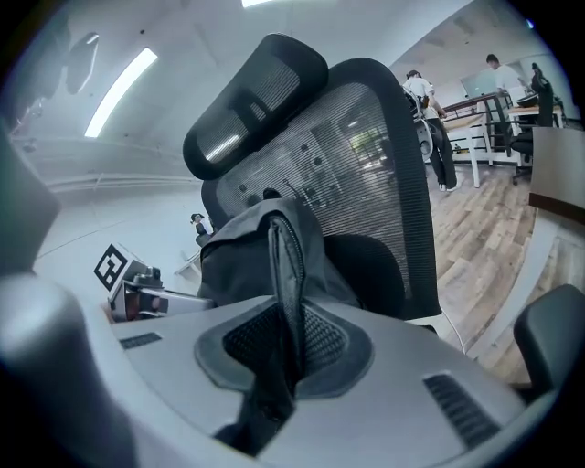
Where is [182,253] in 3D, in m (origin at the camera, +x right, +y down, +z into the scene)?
(-2.525, 0.553, 2.668)

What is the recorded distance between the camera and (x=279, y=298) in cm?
9.5

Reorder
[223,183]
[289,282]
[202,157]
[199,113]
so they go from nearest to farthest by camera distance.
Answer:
[289,282]
[202,157]
[223,183]
[199,113]

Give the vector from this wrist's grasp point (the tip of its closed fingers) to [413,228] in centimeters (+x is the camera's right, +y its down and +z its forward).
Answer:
(18.9, -5.5, 6.2)

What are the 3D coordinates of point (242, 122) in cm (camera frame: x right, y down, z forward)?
(-10.3, -22.4, 23.6)

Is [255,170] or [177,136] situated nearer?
[255,170]

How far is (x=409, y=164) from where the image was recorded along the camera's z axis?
0.484ft

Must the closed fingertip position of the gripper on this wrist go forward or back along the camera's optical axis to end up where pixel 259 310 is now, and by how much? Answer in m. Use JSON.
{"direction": "back", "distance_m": 0.026}

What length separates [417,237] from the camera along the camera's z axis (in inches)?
6.60

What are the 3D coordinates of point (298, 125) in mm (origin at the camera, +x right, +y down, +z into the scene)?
(11, -186, 213)

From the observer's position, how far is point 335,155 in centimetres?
20.4

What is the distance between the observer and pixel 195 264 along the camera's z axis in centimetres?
241.3

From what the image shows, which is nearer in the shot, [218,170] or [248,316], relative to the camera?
[248,316]

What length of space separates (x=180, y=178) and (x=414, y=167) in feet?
15.34

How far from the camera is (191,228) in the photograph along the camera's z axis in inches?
129.80

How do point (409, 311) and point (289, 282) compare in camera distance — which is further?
point (409, 311)

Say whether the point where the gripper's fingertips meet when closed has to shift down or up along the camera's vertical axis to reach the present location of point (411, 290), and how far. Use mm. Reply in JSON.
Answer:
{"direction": "down", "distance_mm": 58}

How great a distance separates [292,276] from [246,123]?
0.30 metres

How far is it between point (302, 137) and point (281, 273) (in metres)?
0.23

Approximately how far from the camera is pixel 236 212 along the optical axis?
0.35 meters

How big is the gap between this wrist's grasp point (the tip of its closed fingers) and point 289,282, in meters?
0.02

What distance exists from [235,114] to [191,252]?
3.66 metres

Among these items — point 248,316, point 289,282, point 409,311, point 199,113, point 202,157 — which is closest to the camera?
point 248,316

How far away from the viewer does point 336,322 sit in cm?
6.5

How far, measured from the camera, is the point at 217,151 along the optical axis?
10.95 inches

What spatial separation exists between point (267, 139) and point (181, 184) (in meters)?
4.68

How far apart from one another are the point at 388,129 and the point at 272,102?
0.649 feet
